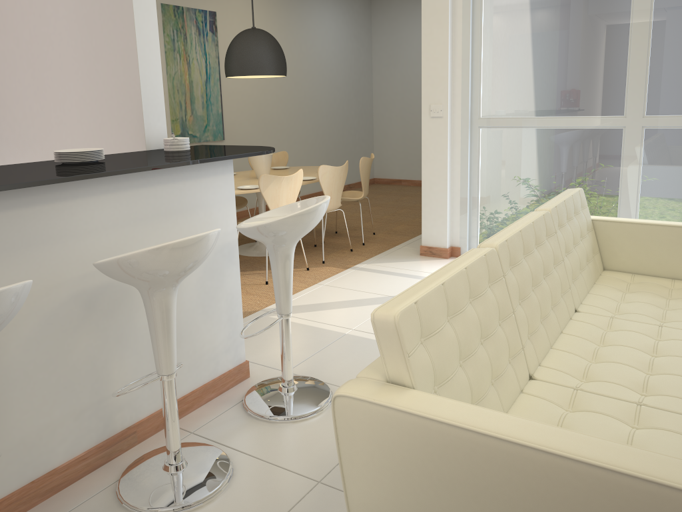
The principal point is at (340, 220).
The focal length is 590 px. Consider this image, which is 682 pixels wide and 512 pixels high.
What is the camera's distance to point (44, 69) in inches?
143

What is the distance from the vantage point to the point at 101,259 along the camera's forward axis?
2.36m

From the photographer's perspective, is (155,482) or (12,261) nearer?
(12,261)

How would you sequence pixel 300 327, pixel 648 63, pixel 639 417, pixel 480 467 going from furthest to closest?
1. pixel 648 63
2. pixel 300 327
3. pixel 639 417
4. pixel 480 467

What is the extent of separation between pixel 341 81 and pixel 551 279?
288 inches

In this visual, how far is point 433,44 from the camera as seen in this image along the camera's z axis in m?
5.14

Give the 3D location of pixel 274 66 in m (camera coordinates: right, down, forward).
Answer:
(-0.62, -1.44, 5.47)

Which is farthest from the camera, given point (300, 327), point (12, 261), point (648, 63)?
point (648, 63)

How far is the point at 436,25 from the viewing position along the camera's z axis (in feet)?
16.7

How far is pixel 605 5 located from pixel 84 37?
3724mm

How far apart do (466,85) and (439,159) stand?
0.68 m

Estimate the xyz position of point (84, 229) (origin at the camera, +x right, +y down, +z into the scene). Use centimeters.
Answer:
(-99, 3, 229)

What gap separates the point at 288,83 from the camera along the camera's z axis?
27.0ft

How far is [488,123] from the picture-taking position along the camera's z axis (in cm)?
516

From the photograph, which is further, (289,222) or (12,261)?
(289,222)

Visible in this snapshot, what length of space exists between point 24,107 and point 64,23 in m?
0.72

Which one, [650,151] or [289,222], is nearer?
[289,222]

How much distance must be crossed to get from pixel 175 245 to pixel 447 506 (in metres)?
1.14

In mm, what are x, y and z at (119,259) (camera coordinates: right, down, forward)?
(-723, 123, 1924)

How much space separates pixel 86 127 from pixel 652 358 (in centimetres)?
319

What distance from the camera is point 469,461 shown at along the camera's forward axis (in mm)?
1296

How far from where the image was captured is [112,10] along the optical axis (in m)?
3.21

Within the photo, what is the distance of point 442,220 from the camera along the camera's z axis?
5.40 metres
